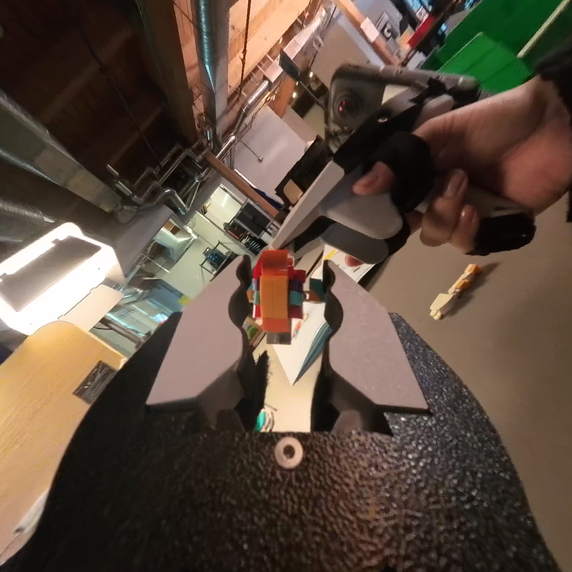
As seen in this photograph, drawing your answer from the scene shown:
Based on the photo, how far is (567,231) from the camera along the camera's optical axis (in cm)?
16.4

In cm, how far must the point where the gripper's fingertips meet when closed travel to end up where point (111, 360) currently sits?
49.2

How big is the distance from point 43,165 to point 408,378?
3.461 m

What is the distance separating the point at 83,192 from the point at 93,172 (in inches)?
26.91

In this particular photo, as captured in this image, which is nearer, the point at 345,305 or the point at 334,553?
the point at 334,553

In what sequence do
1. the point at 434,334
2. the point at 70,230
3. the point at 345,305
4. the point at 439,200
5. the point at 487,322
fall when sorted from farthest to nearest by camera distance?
the point at 70,230, the point at 434,334, the point at 487,322, the point at 439,200, the point at 345,305

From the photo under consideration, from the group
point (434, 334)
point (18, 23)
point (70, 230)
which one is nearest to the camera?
point (434, 334)

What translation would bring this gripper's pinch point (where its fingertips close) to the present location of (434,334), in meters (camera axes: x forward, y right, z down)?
(0.047, 0.123, 0.055)

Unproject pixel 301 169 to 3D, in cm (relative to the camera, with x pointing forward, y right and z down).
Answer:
(207.7, 13.3, -101.2)

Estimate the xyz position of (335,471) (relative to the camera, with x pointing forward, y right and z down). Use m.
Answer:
(0.047, 0.010, 0.036)

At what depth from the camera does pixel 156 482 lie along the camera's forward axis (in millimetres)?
45

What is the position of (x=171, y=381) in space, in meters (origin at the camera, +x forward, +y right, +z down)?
(0.068, -0.032, 0.027)

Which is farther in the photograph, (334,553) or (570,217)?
(570,217)

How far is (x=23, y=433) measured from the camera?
42.0 cm

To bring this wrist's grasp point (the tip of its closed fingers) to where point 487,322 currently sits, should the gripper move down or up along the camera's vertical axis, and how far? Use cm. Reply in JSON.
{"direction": "down", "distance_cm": 4.1}

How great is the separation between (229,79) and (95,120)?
281.7 centimetres

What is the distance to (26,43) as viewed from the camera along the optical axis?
2.135 metres

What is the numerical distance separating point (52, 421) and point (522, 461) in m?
0.638

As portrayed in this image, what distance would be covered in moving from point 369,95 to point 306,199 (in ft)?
0.408

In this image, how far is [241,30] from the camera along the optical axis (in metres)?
3.951

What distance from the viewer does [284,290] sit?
0.129 metres

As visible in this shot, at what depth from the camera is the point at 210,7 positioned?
243.9 centimetres

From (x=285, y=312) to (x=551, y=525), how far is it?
5.55 inches

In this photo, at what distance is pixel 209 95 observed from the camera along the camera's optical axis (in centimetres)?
370.7

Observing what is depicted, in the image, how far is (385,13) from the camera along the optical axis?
4682 millimetres

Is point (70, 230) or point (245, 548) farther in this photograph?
point (70, 230)

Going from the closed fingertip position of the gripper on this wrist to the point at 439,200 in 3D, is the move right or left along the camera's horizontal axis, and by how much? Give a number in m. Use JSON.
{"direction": "right", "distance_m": 0.094}
